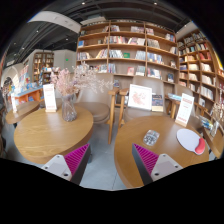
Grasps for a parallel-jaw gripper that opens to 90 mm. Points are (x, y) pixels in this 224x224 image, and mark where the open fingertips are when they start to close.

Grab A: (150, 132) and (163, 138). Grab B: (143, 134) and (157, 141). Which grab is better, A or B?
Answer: B

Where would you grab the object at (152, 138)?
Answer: [[144, 134], [158, 140]]

